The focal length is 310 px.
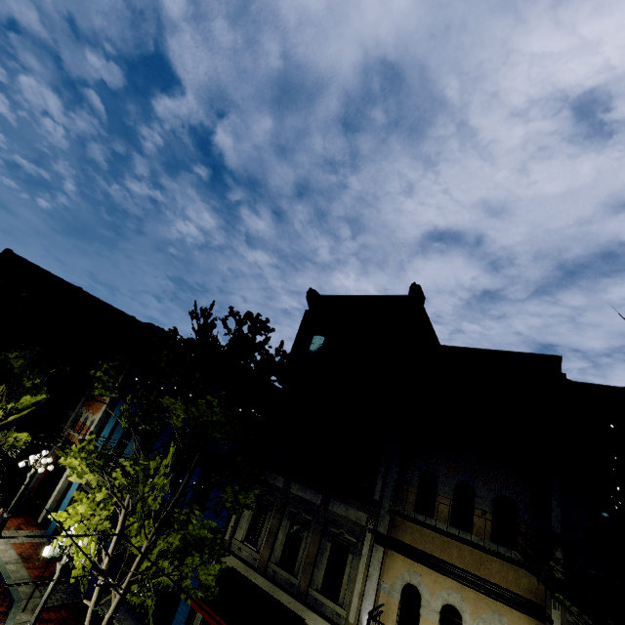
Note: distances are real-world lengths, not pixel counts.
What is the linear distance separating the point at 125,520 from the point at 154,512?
422 centimetres

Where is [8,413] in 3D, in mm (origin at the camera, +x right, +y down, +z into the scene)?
(-15362, 5104, 15781)

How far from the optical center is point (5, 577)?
1179cm

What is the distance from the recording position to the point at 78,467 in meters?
8.97

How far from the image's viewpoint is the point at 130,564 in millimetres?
9516

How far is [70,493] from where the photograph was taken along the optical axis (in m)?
16.1

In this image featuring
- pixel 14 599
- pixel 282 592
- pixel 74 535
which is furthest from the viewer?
pixel 14 599

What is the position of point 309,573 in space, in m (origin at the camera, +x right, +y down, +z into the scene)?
(-0.10, 7.87, 9.41)

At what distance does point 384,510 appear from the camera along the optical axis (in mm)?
9367

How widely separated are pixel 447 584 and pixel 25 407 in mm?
21842

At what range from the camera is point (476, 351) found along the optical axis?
398 inches

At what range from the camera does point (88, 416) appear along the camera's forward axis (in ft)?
65.3

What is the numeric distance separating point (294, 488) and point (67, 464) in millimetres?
6844

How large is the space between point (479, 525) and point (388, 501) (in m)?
2.44

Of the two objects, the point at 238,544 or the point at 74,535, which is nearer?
the point at 74,535

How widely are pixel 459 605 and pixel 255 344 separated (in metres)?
8.65

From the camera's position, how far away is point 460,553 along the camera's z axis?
8.19 metres

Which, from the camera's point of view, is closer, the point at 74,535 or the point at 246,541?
the point at 74,535

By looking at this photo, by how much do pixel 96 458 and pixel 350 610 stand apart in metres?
13.3

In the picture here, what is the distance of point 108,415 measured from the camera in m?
19.3

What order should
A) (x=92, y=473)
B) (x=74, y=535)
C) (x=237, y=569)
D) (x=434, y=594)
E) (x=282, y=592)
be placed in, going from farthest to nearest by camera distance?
(x=237, y=569) > (x=282, y=592) > (x=92, y=473) > (x=434, y=594) > (x=74, y=535)

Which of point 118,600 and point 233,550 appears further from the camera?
point 233,550

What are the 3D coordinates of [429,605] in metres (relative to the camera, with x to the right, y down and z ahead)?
(2.97, 7.48, 7.96)
